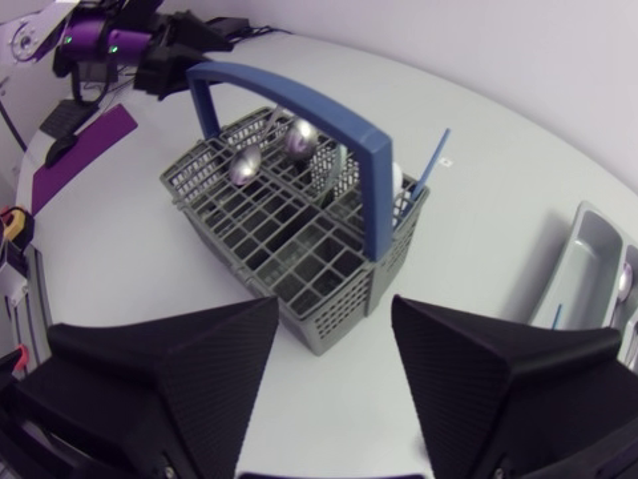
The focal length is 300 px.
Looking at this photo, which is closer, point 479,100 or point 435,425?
point 435,425

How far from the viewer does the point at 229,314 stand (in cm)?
8.2

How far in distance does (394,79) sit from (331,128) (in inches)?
21.36

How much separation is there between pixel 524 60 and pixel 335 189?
513mm

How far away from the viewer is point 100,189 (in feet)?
1.540

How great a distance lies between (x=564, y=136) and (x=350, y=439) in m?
0.649

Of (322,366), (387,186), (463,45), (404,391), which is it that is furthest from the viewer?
(463,45)

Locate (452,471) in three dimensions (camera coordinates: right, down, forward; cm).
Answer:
(3.8, 7.1, 6.4)

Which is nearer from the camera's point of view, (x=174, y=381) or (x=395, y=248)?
(x=174, y=381)

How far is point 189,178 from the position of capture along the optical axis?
267mm

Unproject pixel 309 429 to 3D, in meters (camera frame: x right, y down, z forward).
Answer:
(-0.012, 0.177, 0.242)

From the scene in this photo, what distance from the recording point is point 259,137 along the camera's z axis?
0.954 ft

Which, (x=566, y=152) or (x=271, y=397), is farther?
(x=566, y=152)

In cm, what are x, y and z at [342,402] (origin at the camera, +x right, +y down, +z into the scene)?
(2.0, 15.4, 25.4)

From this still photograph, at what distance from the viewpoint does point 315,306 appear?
0.183 metres

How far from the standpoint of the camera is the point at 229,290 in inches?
13.08

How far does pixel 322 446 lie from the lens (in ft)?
0.760

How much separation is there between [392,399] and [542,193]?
0.368 m

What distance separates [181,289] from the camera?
33.8 cm

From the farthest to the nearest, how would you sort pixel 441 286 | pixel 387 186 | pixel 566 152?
1. pixel 566 152
2. pixel 441 286
3. pixel 387 186

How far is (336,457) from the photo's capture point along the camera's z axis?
0.224m

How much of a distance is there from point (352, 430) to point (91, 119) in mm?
1010

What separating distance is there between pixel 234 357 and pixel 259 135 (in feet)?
0.854
